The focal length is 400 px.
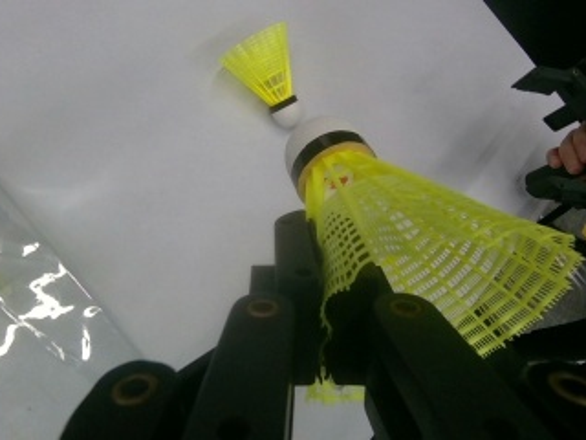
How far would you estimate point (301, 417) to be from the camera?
312 mm

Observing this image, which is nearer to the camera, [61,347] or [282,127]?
[61,347]

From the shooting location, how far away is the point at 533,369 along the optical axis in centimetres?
6.3

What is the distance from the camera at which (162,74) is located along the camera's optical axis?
1.082 feet

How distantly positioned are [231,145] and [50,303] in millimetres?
183

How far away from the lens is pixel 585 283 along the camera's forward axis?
1.500 meters

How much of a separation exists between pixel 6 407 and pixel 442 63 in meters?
0.510

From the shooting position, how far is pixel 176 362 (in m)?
0.287

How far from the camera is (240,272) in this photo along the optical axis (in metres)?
0.319

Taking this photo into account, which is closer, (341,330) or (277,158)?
(341,330)

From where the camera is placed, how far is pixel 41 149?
28.2 centimetres

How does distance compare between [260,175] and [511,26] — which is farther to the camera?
[511,26]

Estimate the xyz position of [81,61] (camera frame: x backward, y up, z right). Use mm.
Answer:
(-306, 127, -169)

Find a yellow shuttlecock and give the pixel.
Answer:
(423,244)

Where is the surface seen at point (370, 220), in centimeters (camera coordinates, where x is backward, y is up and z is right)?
(-9.2, 0.0, 1.8)

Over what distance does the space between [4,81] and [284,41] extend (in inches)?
8.57

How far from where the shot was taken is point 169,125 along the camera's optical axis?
0.323 meters

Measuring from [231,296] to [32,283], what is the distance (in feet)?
0.461
